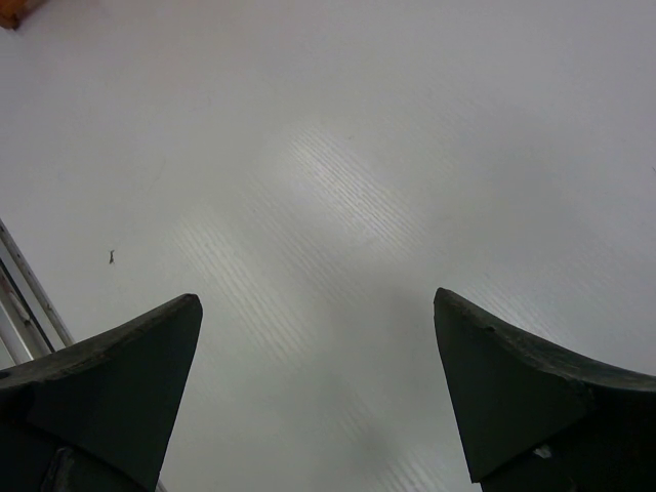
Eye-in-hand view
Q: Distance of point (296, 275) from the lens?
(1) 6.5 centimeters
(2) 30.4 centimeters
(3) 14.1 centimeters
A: 2
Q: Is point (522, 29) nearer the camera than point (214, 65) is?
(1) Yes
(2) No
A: 1
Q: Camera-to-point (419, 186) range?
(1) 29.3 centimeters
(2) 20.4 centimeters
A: 1
